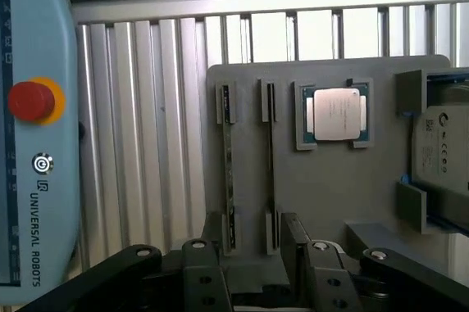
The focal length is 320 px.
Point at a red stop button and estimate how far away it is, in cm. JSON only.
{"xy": [30, 99], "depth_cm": 23.2}
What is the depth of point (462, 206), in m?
0.217
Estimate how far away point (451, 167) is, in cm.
22.4
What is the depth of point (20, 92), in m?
0.232
